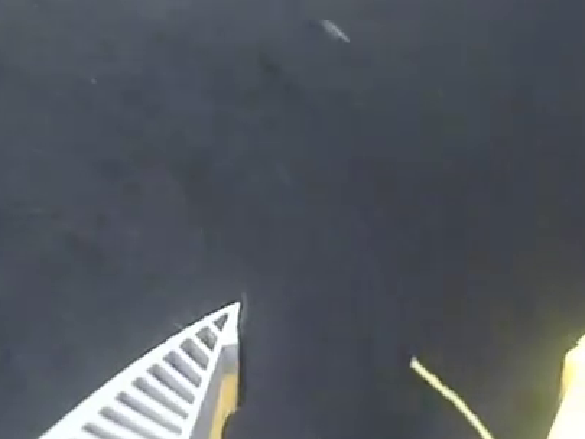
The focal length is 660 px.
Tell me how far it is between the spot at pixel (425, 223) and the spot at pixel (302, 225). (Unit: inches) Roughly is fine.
Approximately 2in.
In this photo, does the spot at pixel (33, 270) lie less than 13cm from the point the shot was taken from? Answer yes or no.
no
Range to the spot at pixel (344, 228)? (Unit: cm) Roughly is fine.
Looks like 23cm.
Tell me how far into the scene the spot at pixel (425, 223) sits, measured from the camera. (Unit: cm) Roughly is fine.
23cm, roughly.
